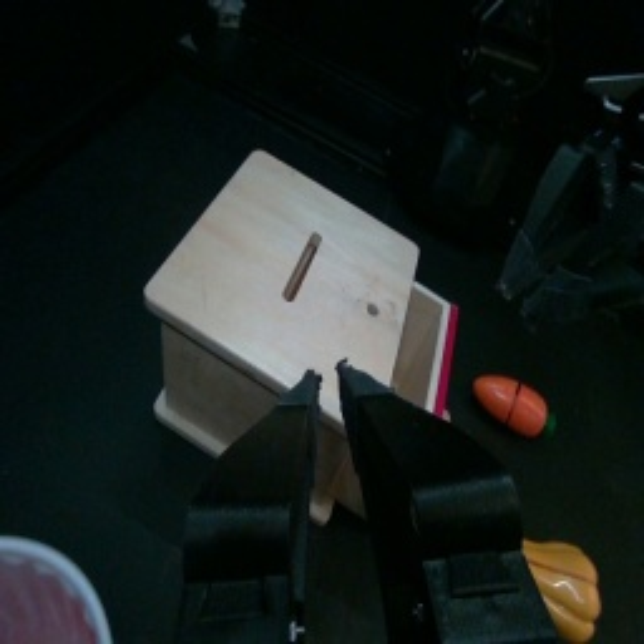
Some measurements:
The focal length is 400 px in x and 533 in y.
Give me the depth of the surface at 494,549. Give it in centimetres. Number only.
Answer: 7.1
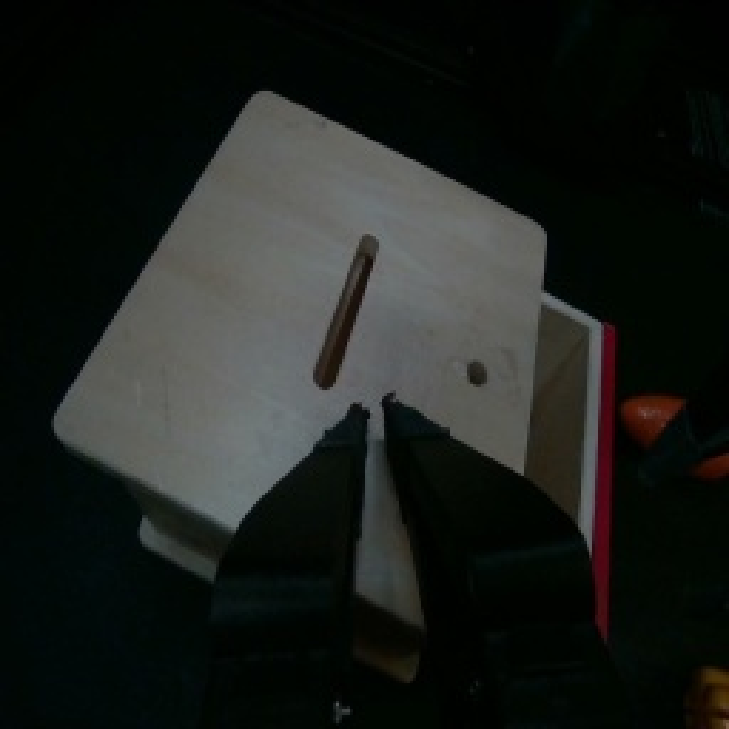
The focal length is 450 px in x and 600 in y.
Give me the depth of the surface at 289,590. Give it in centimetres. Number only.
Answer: 7.0
